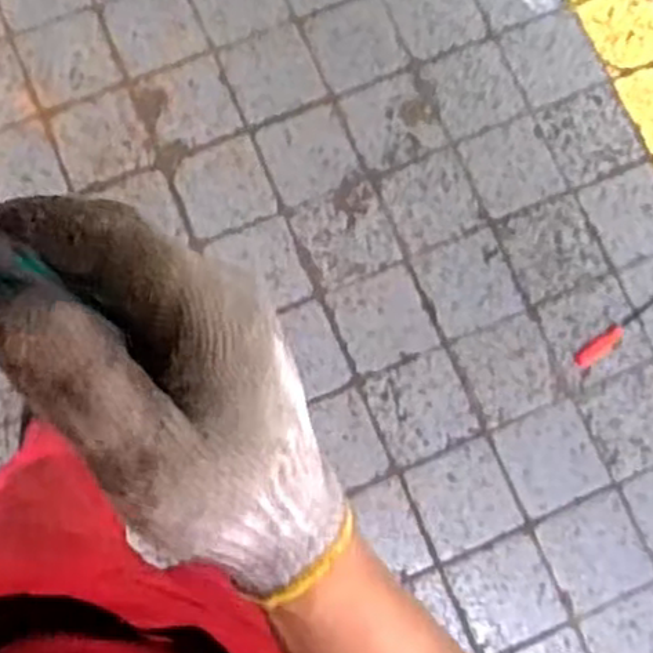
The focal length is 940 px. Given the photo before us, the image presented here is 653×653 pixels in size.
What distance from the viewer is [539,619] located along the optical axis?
4.865ft

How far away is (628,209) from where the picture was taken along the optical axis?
156.1 centimetres

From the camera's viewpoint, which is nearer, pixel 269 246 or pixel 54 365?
pixel 54 365

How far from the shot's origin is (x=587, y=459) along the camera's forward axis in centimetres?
151.5

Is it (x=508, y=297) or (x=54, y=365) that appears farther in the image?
(x=508, y=297)

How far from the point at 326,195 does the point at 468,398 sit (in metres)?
0.409

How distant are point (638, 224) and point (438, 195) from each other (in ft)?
1.100

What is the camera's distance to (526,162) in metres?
1.561

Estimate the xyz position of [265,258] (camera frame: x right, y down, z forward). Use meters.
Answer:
(-0.099, -0.111, 1.533)

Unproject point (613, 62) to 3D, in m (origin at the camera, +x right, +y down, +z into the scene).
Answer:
(0.496, -0.456, 1.602)

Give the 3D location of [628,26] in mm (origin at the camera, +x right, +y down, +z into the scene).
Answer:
(522, -518, 1599)

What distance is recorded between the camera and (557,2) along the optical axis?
1584 mm

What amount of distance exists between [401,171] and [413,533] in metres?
0.592

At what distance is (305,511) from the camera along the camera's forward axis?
32.4cm

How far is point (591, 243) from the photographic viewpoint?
1565 millimetres

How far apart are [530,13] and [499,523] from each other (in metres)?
0.862

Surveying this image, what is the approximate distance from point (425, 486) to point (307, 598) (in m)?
1.175

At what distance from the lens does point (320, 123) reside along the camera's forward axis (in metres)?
1.572

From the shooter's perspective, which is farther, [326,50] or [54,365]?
[326,50]

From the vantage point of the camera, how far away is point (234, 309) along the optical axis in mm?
292

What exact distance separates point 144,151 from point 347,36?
40.6 centimetres
